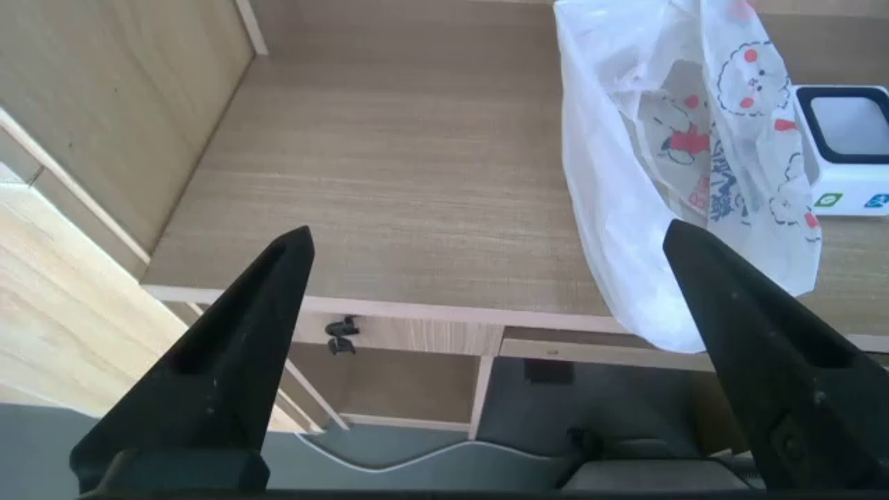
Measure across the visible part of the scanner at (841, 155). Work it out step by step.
Physical size ~ 12.5 cm
Endpoints: (841, 85), (841, 215)
Size in pixels = 215 - 85 = 130 px
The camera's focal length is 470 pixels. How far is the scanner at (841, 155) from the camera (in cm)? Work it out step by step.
Depth = focal length * physical size / size in pixels = 470 * 12.5 / 130 = 45.2 cm
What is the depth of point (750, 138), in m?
0.411
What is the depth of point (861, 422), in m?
0.070
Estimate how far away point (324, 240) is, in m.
0.421
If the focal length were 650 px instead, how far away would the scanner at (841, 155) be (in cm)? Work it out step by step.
Depth = focal length * physical size / size in pixels = 650 * 12.5 / 130 = 62.5 cm
